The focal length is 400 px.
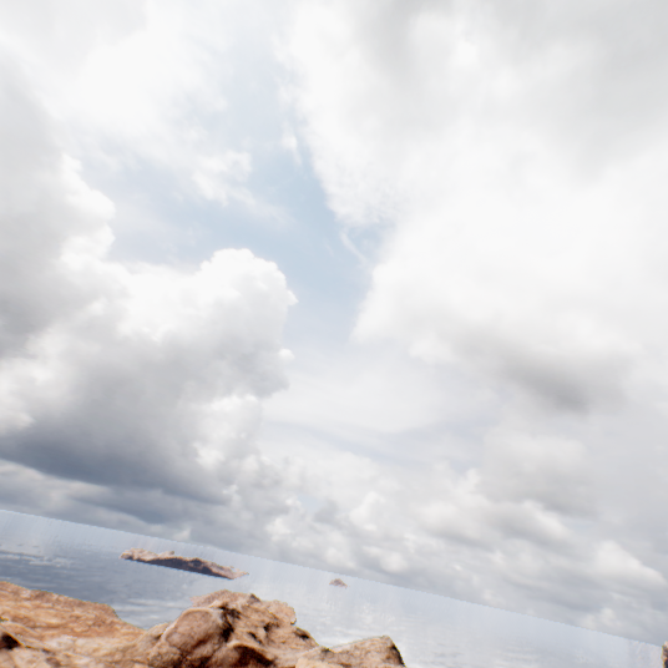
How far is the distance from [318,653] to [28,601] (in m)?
31.9

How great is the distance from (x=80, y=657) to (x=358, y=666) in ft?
76.2

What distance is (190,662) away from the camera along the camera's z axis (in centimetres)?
3633

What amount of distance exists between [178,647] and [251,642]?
6.64 metres

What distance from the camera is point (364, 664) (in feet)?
122

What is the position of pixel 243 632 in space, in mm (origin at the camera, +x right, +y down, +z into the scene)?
(-9420, 31475, 41810)

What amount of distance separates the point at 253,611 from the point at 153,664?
22145 mm

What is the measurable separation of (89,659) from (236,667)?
1276cm

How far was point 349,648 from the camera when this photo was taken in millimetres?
41028

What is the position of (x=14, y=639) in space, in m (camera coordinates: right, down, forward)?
(-20.63, 19.89, 25.98)

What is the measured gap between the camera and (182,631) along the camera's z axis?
38.7m

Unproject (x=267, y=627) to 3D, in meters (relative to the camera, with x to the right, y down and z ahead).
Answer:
(-8.74, 39.00, 52.64)

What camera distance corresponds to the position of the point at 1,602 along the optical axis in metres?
41.0

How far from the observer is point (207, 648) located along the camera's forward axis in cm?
3710

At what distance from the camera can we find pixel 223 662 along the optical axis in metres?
36.1

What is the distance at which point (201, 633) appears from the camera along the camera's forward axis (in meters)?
38.3

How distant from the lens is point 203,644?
3739 cm
